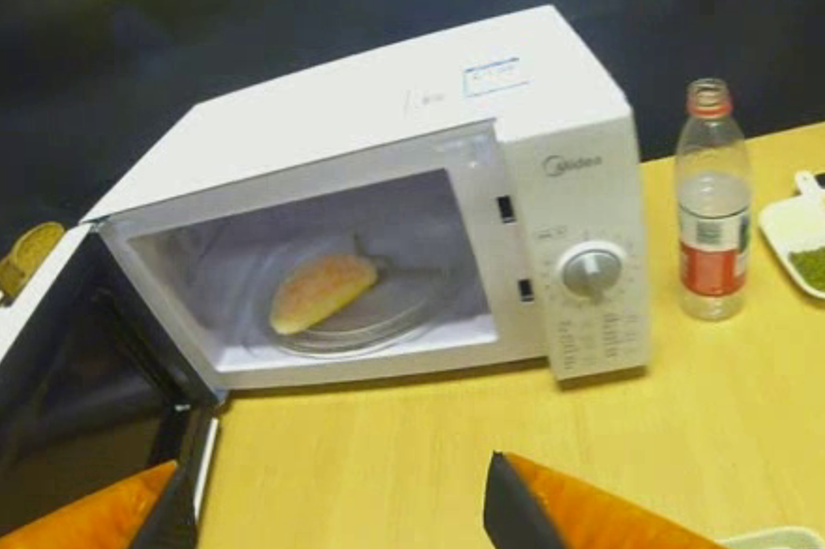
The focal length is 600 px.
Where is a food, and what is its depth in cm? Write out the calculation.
Position in the image: (323, 289)
Opposite edges: (268, 318), (369, 261)
Span in pixels = √((369 − 268)² + (318 − 261)²) = 116 px
Actual span ≈ 12.0 cm
Depth = focal length × actual span ÷ span in pixels = 600 × 12.0 ÷ 116 = 62.1 cm
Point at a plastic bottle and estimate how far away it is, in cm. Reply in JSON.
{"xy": [713, 201], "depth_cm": 37.1}
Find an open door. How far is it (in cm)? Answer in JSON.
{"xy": [47, 416], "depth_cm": 32.2}
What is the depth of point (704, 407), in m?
0.357
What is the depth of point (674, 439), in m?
0.348
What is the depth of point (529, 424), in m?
0.417
